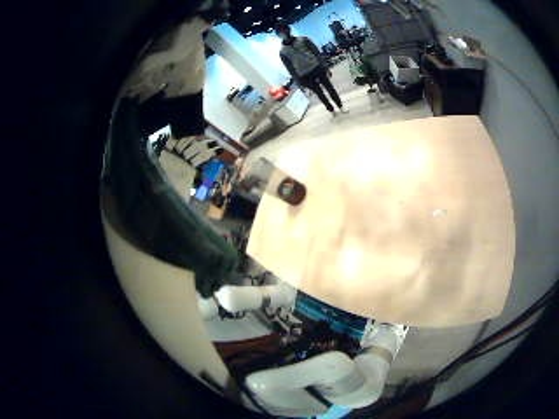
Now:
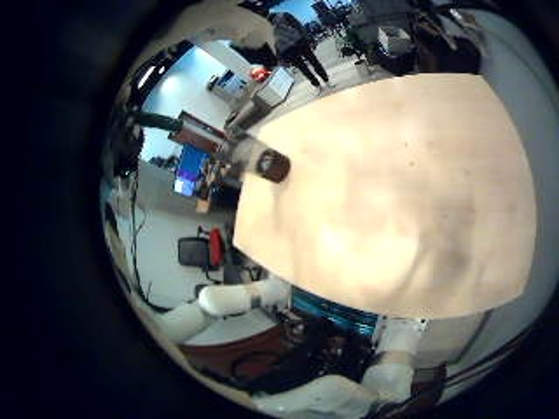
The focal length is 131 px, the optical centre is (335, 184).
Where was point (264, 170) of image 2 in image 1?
[284, 194]
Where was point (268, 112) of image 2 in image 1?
[284, 130]
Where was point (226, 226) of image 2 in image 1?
[232, 232]
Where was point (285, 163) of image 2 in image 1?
[302, 190]
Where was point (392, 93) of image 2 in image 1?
[394, 137]
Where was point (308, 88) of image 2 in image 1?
[323, 111]
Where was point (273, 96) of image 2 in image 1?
[290, 116]
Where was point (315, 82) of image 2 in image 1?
[329, 108]
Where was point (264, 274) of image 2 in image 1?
[269, 281]
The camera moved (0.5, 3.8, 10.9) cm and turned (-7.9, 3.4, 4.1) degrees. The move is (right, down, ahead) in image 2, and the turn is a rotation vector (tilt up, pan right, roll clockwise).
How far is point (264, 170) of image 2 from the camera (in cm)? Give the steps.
In image 1: (284, 194)
Lens distortion: too large to triangulate
Estimated depth ≈ 41.1 cm
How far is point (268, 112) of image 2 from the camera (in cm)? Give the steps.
In image 1: (284, 130)
Lens distortion: too large to triangulate
Estimated depth ≈ 261.9 cm
